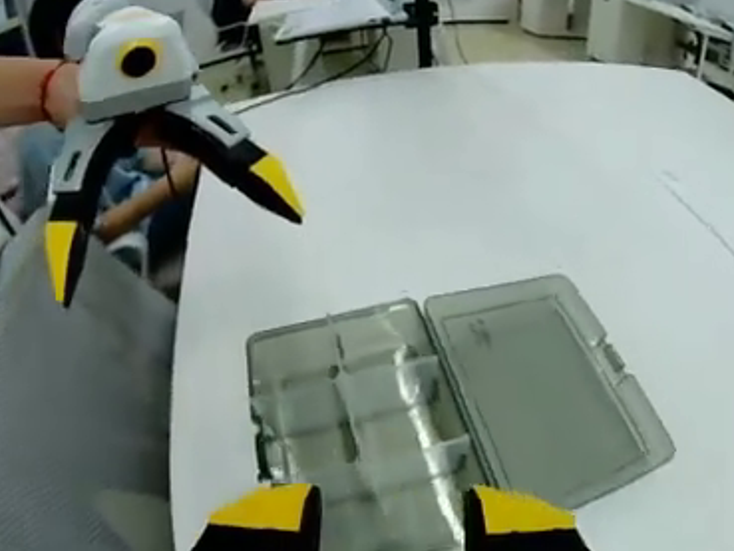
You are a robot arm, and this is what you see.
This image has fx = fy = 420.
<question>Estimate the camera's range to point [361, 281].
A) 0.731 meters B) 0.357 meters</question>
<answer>B</answer>
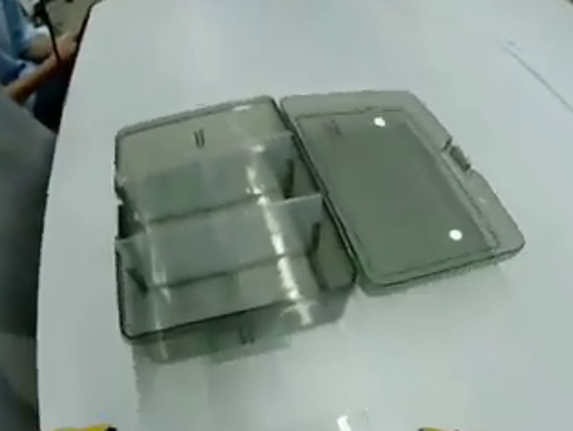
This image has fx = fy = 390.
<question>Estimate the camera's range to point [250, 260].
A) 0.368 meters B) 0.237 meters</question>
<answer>B</answer>
